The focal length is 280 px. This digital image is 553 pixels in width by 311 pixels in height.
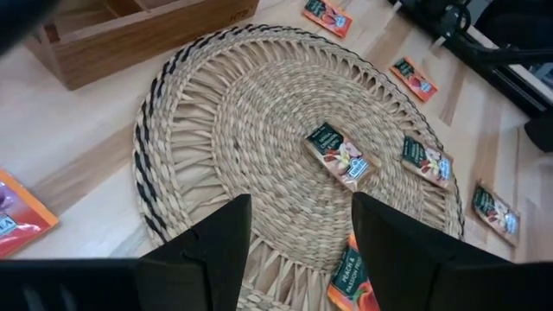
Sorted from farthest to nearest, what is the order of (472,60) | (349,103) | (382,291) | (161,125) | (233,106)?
(472,60) > (349,103) > (233,106) > (161,125) > (382,291)

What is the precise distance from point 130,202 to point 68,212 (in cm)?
3.9

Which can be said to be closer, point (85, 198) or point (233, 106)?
point (85, 198)

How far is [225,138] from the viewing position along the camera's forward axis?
10.45 inches

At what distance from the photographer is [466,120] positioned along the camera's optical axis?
0.455m

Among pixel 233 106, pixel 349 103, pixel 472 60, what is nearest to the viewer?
pixel 233 106

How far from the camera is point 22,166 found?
0.198 m

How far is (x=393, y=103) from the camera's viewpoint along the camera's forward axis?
39.5 centimetres

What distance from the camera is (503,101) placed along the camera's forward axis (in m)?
0.538

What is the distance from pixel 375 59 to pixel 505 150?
0.267 m

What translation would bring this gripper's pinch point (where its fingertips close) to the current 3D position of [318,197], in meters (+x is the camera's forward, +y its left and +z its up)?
(0.164, -0.029, -0.019)

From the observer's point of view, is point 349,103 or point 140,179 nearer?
point 140,179

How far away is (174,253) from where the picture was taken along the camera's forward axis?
6.2 cm

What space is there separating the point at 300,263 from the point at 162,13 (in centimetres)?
25.5

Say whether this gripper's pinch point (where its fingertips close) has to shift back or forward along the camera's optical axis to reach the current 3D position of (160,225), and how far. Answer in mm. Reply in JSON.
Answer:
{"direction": "forward", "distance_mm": 100}

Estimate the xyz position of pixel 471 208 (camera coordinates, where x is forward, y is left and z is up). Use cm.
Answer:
(35.9, -25.0, -6.5)

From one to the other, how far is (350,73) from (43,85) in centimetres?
33.8

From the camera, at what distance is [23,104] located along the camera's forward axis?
0.710ft

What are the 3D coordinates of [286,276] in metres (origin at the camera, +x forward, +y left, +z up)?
(0.228, -0.007, -0.096)

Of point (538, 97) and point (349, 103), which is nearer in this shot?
point (349, 103)

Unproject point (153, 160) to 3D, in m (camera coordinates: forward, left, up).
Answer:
(0.229, 0.103, -0.002)

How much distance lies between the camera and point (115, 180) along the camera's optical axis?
0.707 feet

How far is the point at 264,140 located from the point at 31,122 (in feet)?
0.621

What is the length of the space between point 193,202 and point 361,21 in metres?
0.421

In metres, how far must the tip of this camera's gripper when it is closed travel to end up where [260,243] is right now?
0.135

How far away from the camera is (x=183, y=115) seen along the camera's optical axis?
0.847 feet

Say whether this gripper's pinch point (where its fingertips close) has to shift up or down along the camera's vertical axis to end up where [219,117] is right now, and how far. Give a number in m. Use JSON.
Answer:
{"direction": "up", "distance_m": 0.059}
